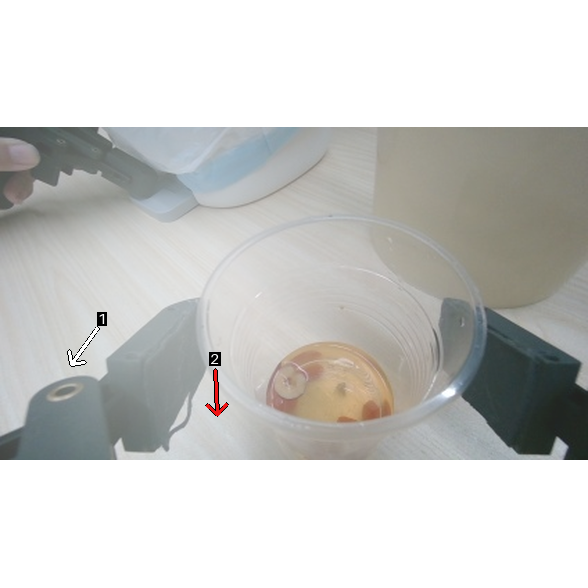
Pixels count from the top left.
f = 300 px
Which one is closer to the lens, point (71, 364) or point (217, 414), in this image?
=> Of point (71, 364) and point (217, 414), the lower depth value goes to point (217, 414).
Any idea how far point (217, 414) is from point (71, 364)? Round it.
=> Taking depth into account, point (217, 414) and point (71, 364) are 0.10 m apart.
